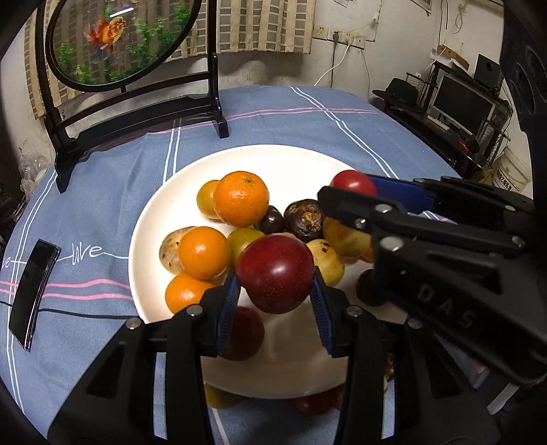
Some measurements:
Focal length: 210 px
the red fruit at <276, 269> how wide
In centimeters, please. 3.7
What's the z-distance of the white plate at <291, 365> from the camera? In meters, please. 0.119
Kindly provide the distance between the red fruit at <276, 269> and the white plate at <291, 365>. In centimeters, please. 8.5
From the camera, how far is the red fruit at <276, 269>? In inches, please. 3.6
